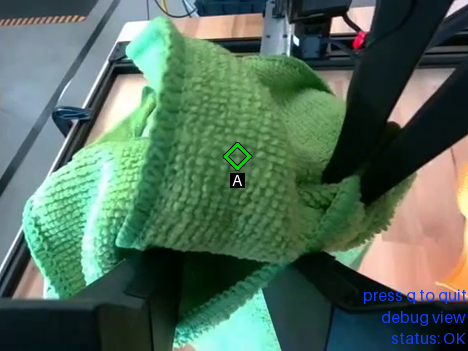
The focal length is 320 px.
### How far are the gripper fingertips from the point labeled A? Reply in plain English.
The point labeled A is 5.1 centimetres away.

